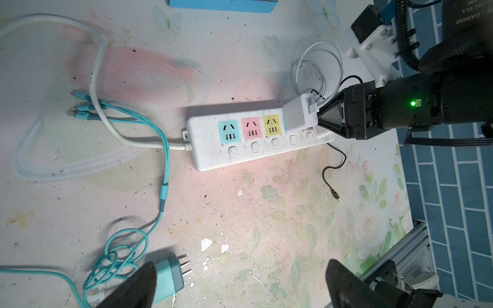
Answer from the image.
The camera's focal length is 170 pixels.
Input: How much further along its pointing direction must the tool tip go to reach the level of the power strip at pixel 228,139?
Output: Roughly 0.198 meters ahead of the tips.
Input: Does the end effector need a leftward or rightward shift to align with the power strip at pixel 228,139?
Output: Easy: left.
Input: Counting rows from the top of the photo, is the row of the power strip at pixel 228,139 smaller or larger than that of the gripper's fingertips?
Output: The row number is smaller for the power strip at pixel 228,139.
